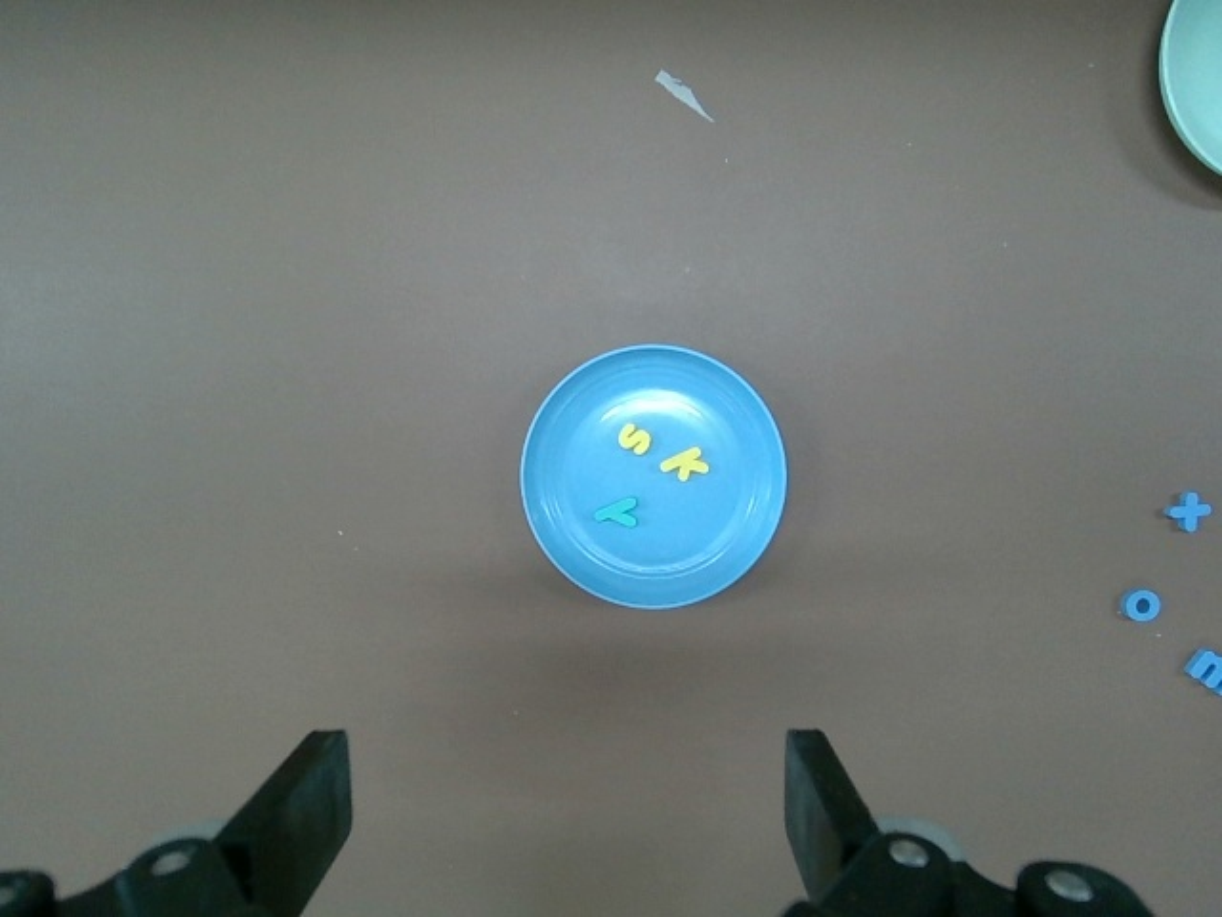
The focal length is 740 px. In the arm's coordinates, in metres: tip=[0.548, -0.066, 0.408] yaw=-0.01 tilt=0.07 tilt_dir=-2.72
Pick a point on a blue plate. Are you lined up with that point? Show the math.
Blue plate: pixel (652, 453)
Going straight down, the gripper lands at: (638, 484)
Gap right in the picture ≈ 0.011 m
Gap up in the picture ≈ 0.023 m
Picture right, in the arm's axes = (cos(yaw), sin(yaw)) = (cos(-0.01), sin(-0.01)) = (1.000, -0.010)
Picture up, in the arm's axes = (-sin(yaw), cos(yaw)) = (0.010, 1.000)
Move = gap right · picture right + gap up · picture up = 0.011 · (1.000, -0.010) + 0.023 · (0.010, 1.000) = (0.011, 0.023) m
New position = tip + move = (0.548, -0.066) + (0.011, 0.023) = (0.559, -0.043) m
Length of the move = √(0.011² + 0.023²) = 0.025 m
Lined up (within 0.02 m)? 0.025 ≥ 0.02, so no
